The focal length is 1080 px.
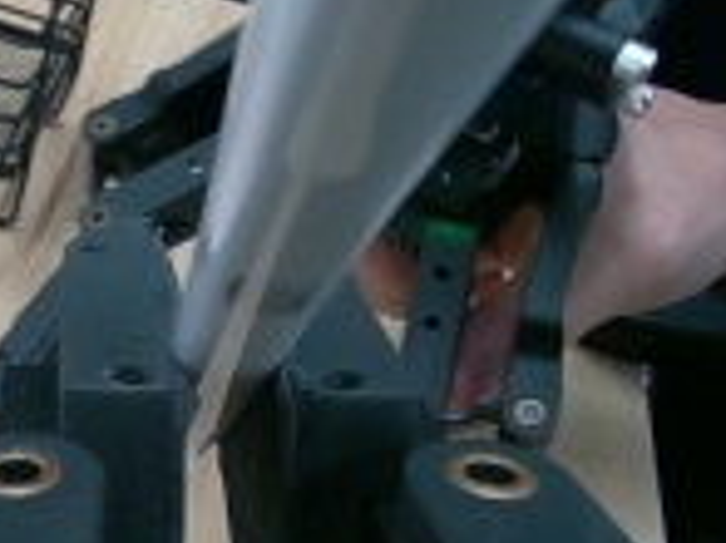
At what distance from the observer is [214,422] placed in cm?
9.9

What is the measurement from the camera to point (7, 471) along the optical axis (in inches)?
2.90

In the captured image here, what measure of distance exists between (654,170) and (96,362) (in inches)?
10.01

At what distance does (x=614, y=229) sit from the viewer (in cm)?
30.9

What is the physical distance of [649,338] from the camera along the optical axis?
401 millimetres

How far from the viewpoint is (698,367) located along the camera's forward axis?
1.331 feet

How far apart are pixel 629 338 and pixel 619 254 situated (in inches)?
3.84

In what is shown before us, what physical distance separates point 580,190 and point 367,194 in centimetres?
16.9

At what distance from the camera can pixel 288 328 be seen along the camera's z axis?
79mm

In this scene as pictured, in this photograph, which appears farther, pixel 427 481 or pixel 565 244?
pixel 565 244

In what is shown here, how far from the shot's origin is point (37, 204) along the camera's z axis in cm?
36.3

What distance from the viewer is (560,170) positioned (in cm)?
22.5

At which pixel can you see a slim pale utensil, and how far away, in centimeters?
[412,12], 4.7 centimeters

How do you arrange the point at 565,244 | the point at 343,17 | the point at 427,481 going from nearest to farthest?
1. the point at 343,17
2. the point at 427,481
3. the point at 565,244

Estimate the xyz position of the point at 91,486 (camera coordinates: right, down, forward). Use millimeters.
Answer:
(-19, 15, 72)

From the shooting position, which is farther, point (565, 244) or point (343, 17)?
point (565, 244)

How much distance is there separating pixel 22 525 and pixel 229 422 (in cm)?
3.5

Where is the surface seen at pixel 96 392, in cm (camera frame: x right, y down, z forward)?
(-2.0, 0.9, 8.0)
